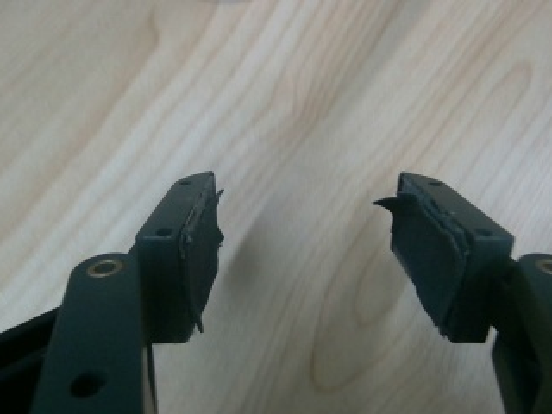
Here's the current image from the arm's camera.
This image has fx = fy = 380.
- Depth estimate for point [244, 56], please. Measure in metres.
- Approximately 0.140 m.
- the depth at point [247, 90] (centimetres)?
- Approximately 13.5 cm.
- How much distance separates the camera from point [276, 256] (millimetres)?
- Approximately 116 mm.
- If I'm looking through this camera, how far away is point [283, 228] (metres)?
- Approximately 0.119 m.
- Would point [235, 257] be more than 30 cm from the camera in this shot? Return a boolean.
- False
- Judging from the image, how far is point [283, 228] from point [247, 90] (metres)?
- Approximately 0.053 m.
